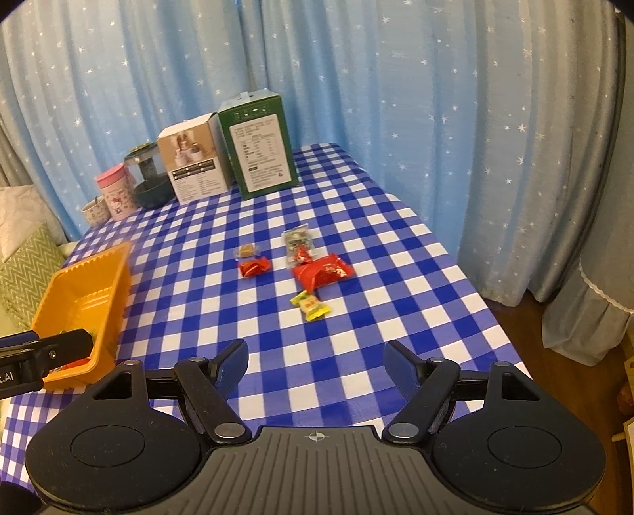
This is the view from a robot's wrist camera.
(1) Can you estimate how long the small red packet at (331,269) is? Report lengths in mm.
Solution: approx. 68 millimetres
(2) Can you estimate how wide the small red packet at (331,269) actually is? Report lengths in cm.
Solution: approx. 3.5 centimetres
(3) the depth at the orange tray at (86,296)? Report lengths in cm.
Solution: approx. 45.8 centimetres
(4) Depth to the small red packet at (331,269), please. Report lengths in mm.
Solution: approx. 383 millimetres
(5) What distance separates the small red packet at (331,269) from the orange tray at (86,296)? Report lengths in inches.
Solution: approx. 19.0 inches
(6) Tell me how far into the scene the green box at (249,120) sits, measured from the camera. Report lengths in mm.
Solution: approx. 504 millimetres
